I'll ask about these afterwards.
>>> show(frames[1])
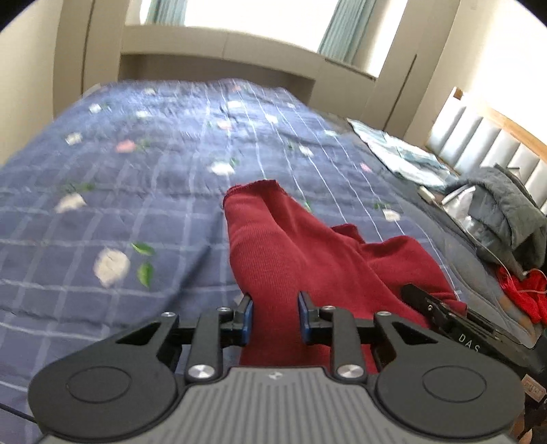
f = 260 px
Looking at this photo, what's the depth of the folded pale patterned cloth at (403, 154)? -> 1059 mm
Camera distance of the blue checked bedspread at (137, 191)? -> 358 mm
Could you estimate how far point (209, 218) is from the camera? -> 360 mm
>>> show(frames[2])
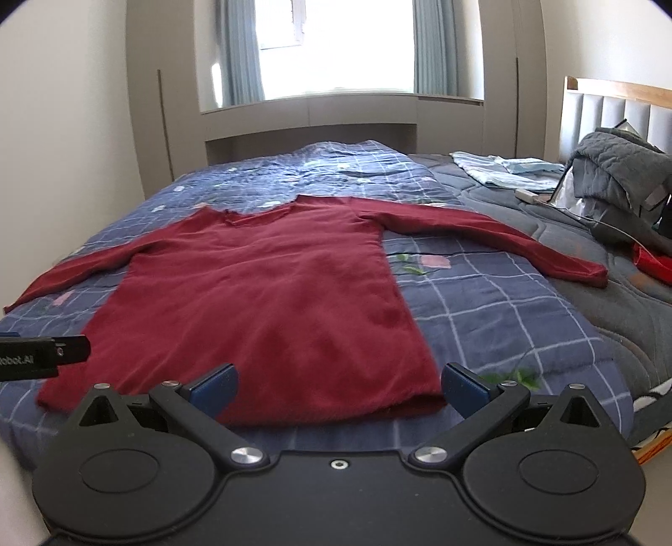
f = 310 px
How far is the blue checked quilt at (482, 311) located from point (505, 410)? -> 237 mm
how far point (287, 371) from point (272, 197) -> 634 mm
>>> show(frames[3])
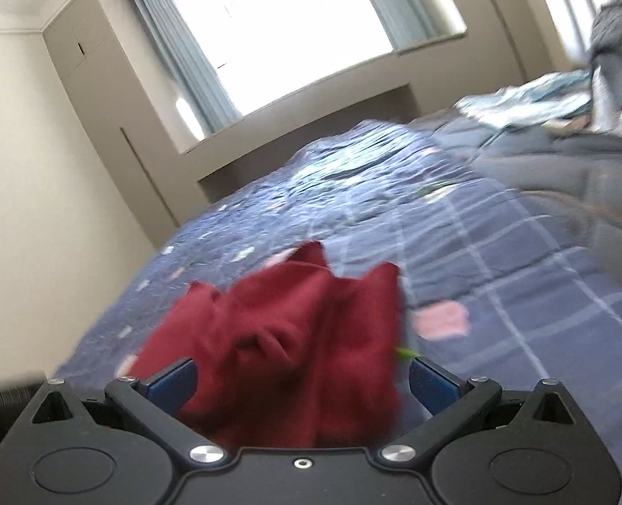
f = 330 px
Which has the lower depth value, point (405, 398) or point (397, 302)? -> point (405, 398)
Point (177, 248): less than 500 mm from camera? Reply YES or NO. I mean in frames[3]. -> NO
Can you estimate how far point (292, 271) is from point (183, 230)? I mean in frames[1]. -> 212 mm
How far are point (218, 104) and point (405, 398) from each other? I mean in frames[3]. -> 2347 mm
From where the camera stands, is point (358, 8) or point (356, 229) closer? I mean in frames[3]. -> point (356, 229)
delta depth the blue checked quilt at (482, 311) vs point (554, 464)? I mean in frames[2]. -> 243 mm
